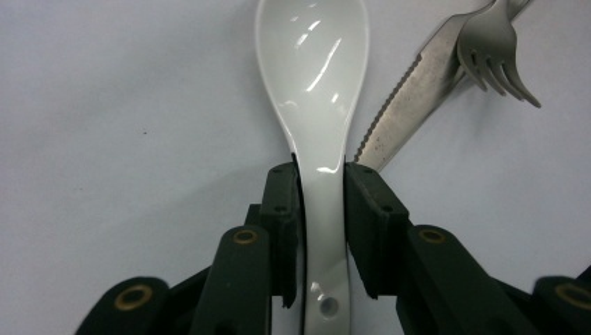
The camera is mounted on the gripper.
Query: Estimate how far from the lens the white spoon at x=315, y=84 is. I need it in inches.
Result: 4.0 in
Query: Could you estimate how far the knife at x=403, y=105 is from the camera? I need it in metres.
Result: 0.123 m
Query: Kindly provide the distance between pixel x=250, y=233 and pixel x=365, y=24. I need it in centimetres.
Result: 8.9 cm
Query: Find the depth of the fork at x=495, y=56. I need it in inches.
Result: 4.7 in
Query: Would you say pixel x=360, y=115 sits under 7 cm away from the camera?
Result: No
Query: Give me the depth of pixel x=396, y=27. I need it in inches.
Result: 5.1 in
